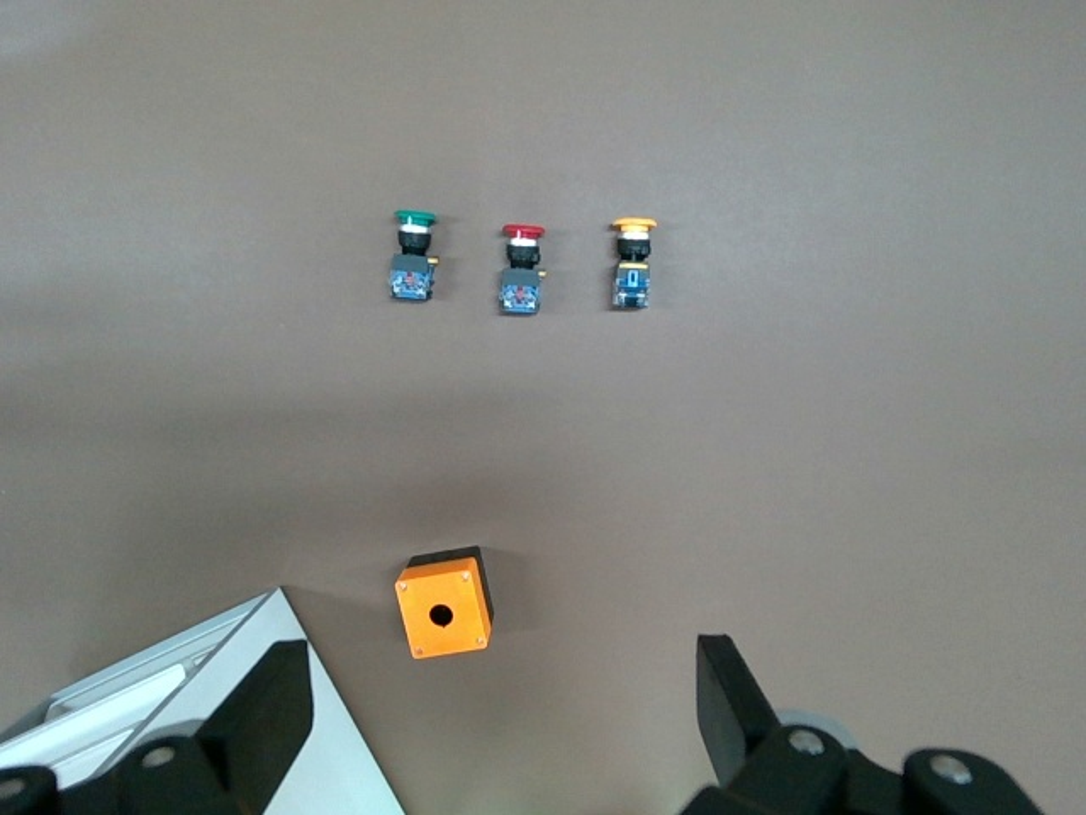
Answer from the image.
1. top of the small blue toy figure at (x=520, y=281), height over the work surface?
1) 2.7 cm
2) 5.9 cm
1
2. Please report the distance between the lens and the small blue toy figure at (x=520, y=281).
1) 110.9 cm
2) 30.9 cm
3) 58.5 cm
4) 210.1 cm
3
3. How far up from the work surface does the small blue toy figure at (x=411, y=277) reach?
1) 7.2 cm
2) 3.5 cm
2
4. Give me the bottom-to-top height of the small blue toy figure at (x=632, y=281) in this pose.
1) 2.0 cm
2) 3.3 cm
2
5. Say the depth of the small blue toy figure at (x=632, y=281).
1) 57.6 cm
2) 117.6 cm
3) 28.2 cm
1
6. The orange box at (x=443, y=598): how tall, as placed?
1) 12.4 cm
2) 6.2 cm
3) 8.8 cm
2
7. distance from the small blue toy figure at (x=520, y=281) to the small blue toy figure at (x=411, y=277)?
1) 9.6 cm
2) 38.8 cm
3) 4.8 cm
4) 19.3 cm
1
